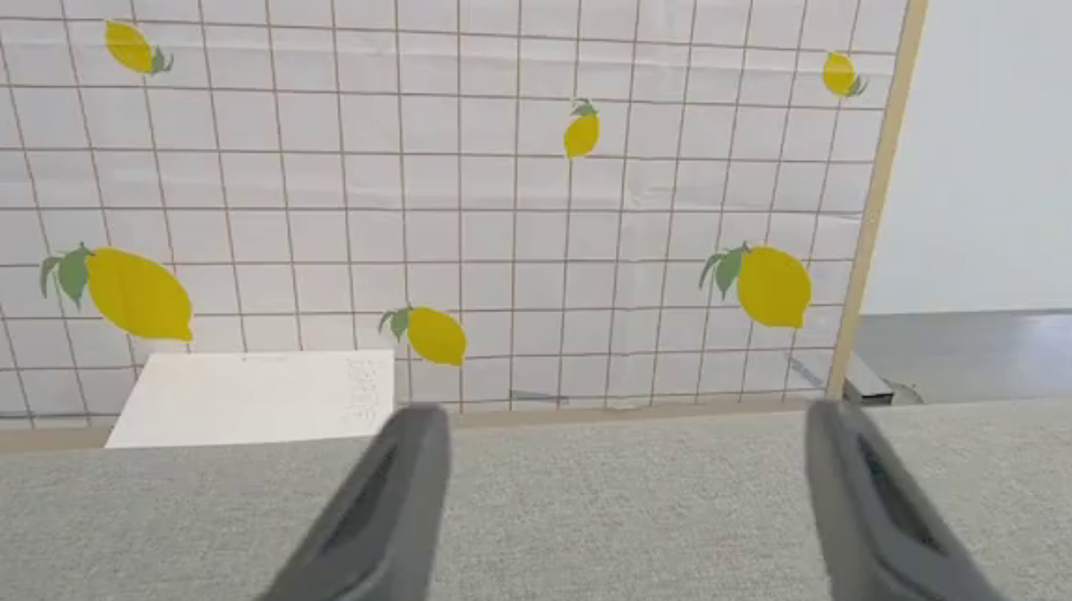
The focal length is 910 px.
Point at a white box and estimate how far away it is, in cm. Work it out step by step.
Pixel: (247, 400)
Endpoints: (128, 400), (395, 394)
Size in pixels = sqrt((395 - 128)^2 + (400 - 394)^2) = 267 px
Physical size: about 22.2 cm
Depth = focal length * physical size / size in pixels = 910 * 22.2 / 267 = 75.7 cm
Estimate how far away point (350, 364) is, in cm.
84.0
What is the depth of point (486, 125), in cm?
77.5
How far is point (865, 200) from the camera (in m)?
0.88
